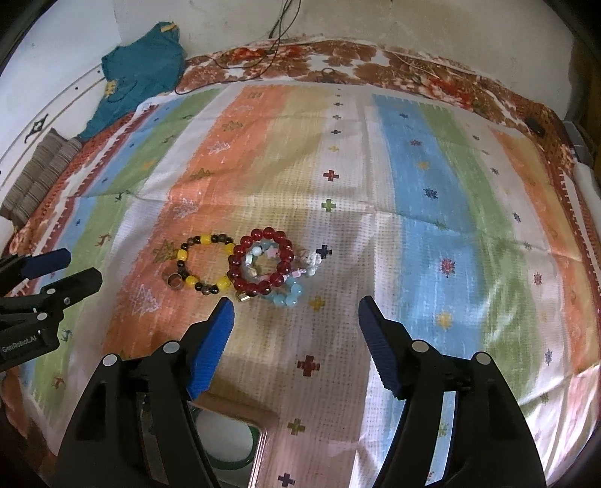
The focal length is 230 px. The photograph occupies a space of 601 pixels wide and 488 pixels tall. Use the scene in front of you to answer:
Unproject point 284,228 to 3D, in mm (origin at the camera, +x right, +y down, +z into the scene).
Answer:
(-17, -19, 257)

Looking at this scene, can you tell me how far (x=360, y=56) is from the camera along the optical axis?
1.739ft

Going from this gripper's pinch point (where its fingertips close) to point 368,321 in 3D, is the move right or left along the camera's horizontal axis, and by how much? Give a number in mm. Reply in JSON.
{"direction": "right", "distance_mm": 31}

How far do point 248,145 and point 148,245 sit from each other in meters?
0.215

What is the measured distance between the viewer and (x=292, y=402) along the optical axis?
0.541 ft

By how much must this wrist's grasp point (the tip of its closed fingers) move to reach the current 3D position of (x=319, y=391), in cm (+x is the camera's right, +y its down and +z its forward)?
(1.6, 8.7, 3.8)

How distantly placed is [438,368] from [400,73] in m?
0.751

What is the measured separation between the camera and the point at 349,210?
10.13 inches

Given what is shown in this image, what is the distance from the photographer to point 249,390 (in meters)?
0.173

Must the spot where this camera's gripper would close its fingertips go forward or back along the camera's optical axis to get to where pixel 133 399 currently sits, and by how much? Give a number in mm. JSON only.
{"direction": "back", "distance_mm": 76}

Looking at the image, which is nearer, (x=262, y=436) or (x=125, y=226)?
(x=262, y=436)

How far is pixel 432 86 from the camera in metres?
0.474

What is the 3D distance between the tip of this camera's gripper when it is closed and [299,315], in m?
0.083

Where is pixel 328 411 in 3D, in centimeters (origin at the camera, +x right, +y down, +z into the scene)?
(2.4, 13.7, 15.4)

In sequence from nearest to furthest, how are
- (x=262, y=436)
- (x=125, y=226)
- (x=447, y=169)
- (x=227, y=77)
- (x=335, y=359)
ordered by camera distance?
(x=262, y=436) → (x=335, y=359) → (x=125, y=226) → (x=447, y=169) → (x=227, y=77)

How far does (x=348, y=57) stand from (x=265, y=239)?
2.232ft

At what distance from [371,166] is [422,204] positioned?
0.089 metres

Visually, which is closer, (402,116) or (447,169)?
(447,169)

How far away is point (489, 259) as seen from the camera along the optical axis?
0.218 metres

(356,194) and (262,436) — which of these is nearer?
(262,436)

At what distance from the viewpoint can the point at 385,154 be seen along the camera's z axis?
1.032 feet

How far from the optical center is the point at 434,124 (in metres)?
0.382

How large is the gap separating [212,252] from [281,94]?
400 millimetres

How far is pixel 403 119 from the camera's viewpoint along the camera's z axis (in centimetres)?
38.4

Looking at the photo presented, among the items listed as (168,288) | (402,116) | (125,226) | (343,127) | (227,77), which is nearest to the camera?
(168,288)

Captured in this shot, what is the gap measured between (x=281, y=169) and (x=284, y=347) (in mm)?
224

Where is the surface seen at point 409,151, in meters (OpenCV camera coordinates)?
(0.178, -0.152, 0.322)
